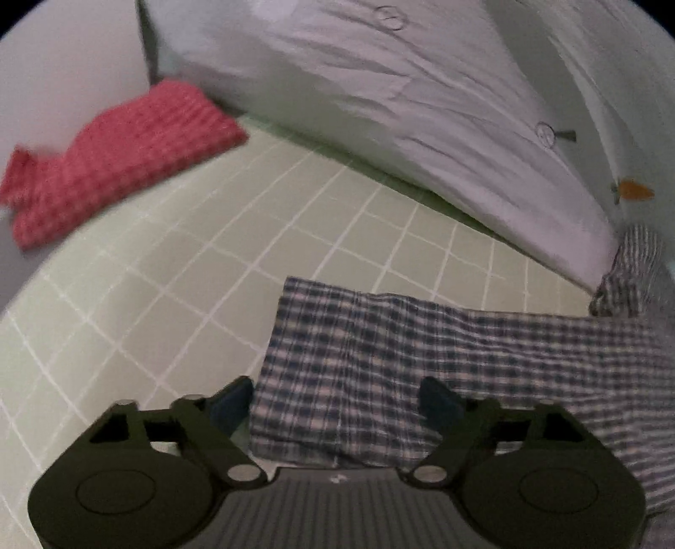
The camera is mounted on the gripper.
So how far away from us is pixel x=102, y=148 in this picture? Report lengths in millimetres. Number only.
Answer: 223
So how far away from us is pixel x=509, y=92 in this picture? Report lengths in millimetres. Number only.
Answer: 205
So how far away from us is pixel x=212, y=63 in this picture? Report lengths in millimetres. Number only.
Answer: 263
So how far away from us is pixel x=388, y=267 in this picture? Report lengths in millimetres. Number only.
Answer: 211
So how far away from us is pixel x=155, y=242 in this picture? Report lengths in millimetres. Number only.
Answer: 203
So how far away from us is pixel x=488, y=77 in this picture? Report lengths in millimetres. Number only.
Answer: 201
